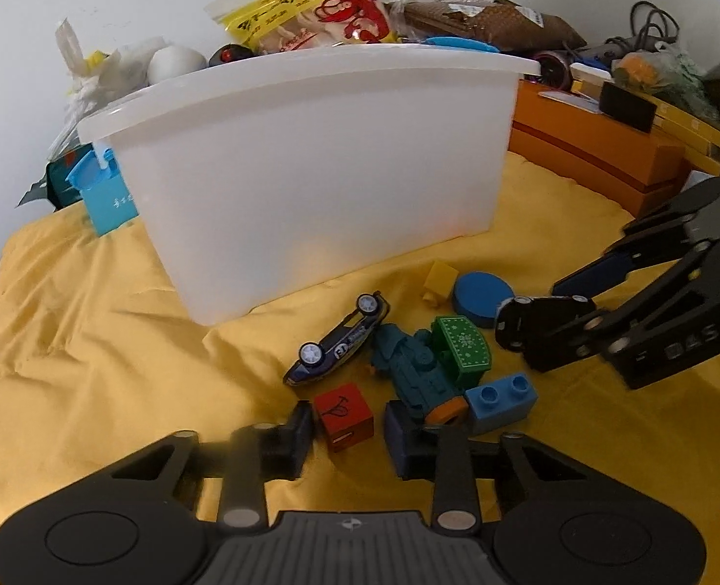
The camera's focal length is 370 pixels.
- Compute the depth of the white plastic bin at [309, 176] in camera coordinates.
- 18.1 centimetres
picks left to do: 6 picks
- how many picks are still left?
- There are 6 picks left to do.
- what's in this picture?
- A robot gripper is over a yellow cloth with small toys and blocks on it, in front of a white plastic bin with packages and other clutter behind it.
- Do you think the blue disc at [483, 299] or the small blue box at [103, 196] is closer to the camera?
- the blue disc
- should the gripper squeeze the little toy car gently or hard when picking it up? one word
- Gently
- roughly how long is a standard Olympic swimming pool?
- A standard Olympic swimming pool is 50 metres long.
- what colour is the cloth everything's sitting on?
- Yellow
- I'd like the distance from the camera to the blue brick at [502, 404].
- 14.5 centimetres
